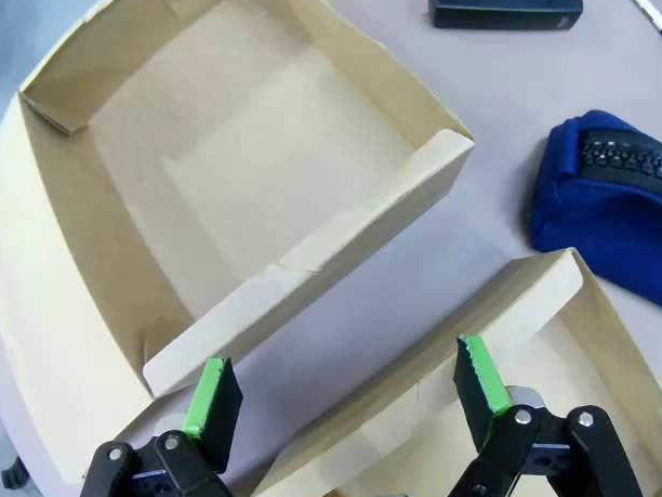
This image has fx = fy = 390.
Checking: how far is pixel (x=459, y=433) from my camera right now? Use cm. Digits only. 21.9
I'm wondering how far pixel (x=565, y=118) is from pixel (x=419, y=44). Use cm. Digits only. 11.5
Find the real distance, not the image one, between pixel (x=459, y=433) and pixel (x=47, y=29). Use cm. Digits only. 56.0
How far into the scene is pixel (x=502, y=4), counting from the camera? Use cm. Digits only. 21.3
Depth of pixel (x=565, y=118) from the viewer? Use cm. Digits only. 22.8
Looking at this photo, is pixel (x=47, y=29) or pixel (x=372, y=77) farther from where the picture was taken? pixel (x=47, y=29)
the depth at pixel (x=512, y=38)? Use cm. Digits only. 23.7
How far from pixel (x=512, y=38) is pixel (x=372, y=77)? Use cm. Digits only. 12.4
